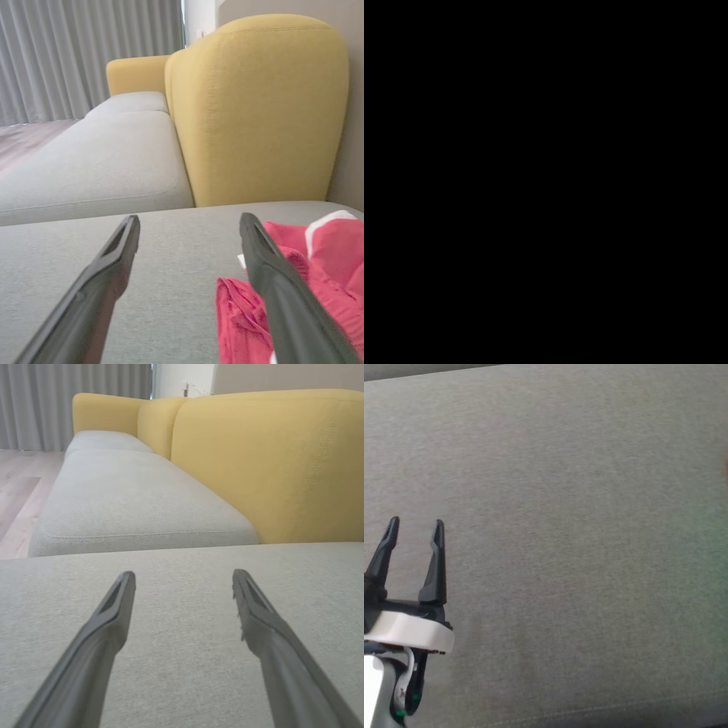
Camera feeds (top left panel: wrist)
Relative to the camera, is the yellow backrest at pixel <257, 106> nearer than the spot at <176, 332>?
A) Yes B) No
B)
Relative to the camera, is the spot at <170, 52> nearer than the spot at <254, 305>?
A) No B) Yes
A)
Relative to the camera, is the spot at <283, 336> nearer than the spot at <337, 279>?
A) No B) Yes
B)
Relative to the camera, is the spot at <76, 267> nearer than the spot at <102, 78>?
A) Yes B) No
A)
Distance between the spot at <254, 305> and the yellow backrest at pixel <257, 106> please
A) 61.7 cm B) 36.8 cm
B)
